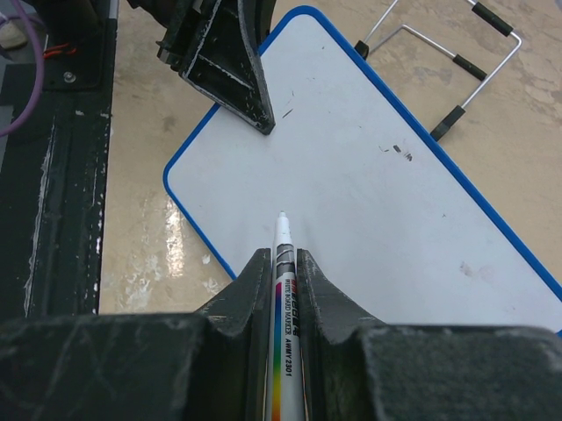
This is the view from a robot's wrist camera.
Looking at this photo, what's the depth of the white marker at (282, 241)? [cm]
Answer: around 16.0 cm
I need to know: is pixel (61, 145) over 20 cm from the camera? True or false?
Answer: true
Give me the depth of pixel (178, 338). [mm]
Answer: around 32 mm
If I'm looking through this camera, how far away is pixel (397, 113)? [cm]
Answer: around 23.8 cm
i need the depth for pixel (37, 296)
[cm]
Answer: around 33.5 cm
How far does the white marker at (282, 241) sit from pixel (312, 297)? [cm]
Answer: around 6.8 cm
